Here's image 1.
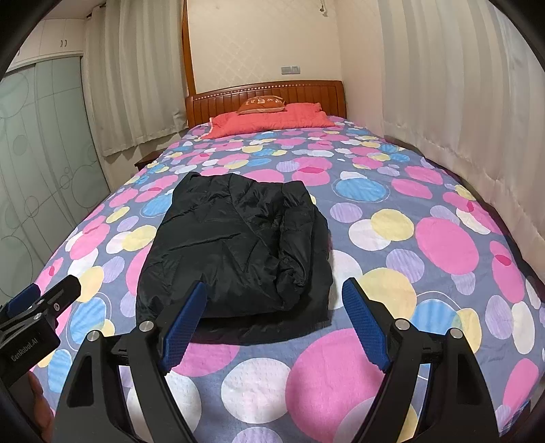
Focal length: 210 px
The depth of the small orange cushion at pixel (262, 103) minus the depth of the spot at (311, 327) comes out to 115 cm.
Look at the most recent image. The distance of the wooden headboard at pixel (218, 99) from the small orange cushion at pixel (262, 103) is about 57 cm.
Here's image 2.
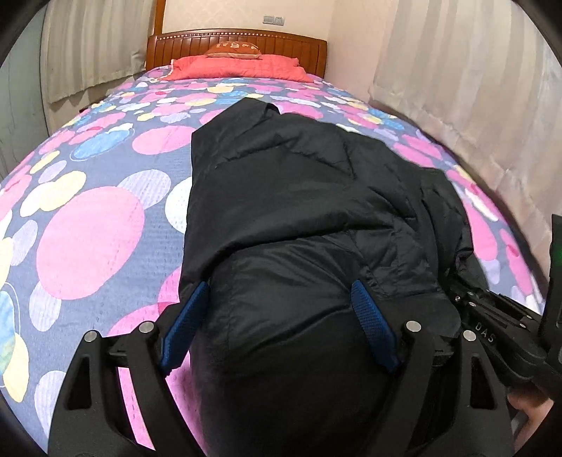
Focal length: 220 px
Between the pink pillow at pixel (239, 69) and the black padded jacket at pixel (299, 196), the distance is 131 cm.
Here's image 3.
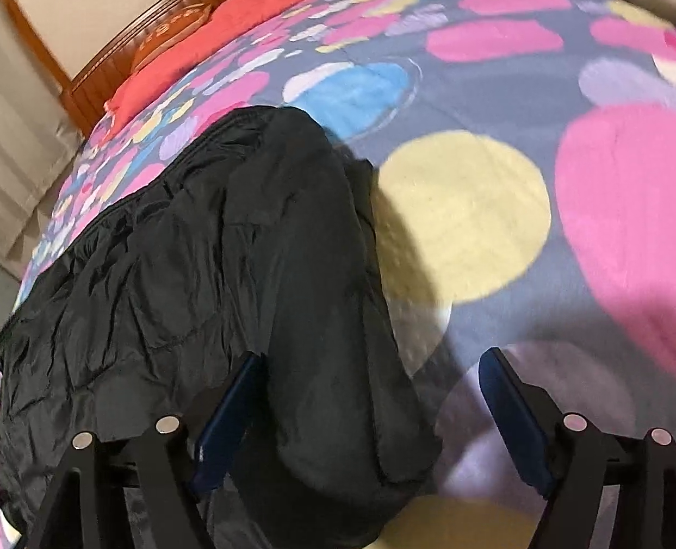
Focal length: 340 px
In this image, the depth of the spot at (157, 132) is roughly 54 cm.
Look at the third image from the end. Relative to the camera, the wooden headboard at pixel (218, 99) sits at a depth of 165 cm.
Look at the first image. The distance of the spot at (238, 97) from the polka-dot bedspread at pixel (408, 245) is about 192 cm.
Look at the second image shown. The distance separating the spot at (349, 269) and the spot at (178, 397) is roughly 15 cm.
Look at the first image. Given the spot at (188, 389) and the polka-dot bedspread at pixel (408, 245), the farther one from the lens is the polka-dot bedspread at pixel (408, 245).
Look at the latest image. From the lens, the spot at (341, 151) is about 22 cm away.
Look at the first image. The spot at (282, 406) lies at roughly 17 cm from the camera.
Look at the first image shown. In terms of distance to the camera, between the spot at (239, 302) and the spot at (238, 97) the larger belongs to the spot at (238, 97).
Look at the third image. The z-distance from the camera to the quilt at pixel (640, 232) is 10 cm.
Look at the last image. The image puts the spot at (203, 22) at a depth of 90 cm.
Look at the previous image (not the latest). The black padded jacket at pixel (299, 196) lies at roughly 13 cm from the camera.
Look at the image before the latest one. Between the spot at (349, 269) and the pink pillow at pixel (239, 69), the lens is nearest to the spot at (349, 269).
